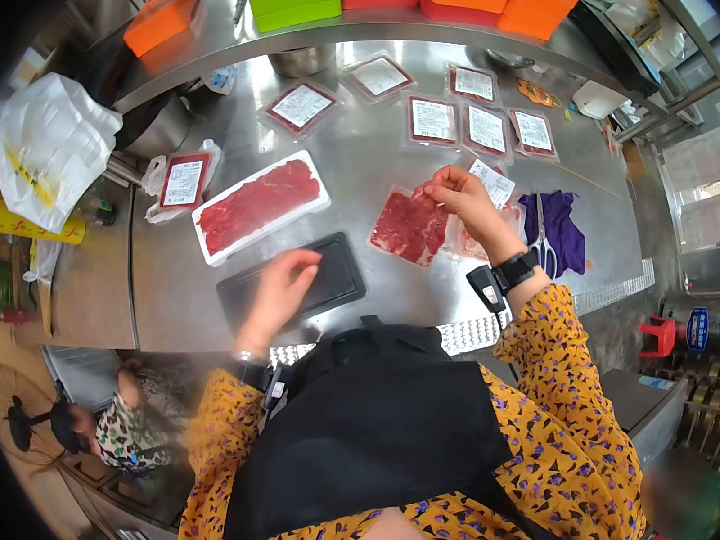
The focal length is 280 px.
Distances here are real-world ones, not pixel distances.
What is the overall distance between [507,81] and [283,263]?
0.86 metres

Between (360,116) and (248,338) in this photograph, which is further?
(360,116)

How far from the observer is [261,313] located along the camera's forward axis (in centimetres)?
34.3

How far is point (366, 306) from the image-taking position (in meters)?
0.53

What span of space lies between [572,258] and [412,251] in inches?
16.50

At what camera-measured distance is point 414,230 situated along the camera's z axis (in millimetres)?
525

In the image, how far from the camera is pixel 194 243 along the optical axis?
51.9 centimetres

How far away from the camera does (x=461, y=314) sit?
4.434 ft

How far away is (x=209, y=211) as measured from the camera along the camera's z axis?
0.51 m

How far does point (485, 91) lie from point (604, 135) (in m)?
0.53

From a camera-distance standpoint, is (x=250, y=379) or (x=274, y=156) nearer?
(x=250, y=379)

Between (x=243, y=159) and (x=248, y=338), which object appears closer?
(x=248, y=338)

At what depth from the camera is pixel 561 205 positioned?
542 millimetres

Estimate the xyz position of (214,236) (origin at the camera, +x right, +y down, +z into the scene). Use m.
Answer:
(-0.299, -0.067, 0.504)

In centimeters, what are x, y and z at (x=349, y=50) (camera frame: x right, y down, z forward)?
(-21.5, -289.8, 278.7)

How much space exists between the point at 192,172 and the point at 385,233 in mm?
463

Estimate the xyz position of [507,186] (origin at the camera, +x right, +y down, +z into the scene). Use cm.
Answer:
(30.7, -17.8, 50.3)

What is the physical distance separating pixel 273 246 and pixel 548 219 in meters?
0.62

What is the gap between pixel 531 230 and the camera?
21.09 inches

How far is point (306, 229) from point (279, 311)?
0.755 ft

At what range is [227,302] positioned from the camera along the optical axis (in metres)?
0.51
